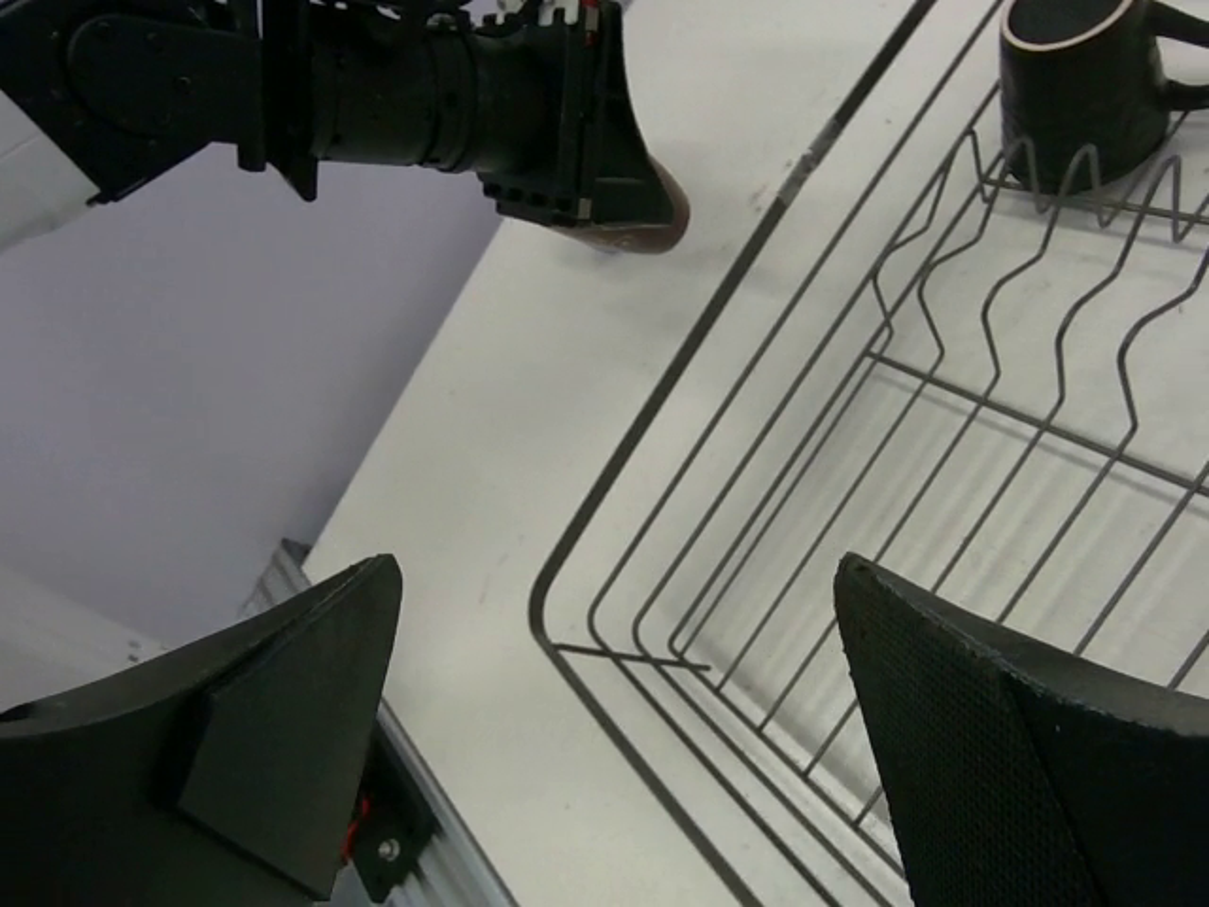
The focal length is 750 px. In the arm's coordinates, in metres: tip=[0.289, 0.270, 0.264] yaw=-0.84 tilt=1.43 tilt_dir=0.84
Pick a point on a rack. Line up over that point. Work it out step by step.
Rack: at (968, 407)
Going straight down, the gripper lands at: (973, 726)
Gap right in the picture ≈ 0.031 m
Gap up in the picture ≈ 0.150 m
Picture right, in the arm's axes = (cos(yaw), sin(yaw)) = (cos(-0.84), sin(-0.84)) = (0.667, -0.745)
Picture up, in the arm's axes = (-sin(yaw), cos(yaw)) = (0.745, 0.667)
Move = gap right × picture right + gap up × picture up = 0.031 × (0.667, -0.745) + 0.150 × (0.745, 0.667) = (0.132, 0.077) m
New position = tip + move = (0.289, 0.270) + (0.132, 0.077) = (0.421, 0.347) m
Distance to move = √(0.132² + 0.077²) = 0.153 m
Lined up already (within 0.02 m)? 0.153 ≥ 0.02, so no
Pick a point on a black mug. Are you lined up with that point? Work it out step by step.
Black mug: at (1085, 84)
Going straight down, the gripper lands at: (973, 726)
Gap right in the picture ≈ 0.122 m
Gap up in the picture ≈ 0.229 m
Picture right, in the arm's axes = (cos(yaw), sin(yaw)) = (cos(-0.84), sin(-0.84)) = (0.667, -0.745)
Picture up, in the arm's axes = (-sin(yaw), cos(yaw)) = (0.745, 0.667)
Move = gap right × picture right + gap up × picture up = 0.122 × (0.667, -0.745) + 0.229 × (0.745, 0.667) = (0.252, 0.062) m
New position = tip + move = (0.289, 0.270) + (0.252, 0.062) = (0.541, 0.332) m
Distance to move = √(0.252² + 0.062²) = 0.260 m
Lined up (within 0.02 m)? 0.260 ≥ 0.02, so no
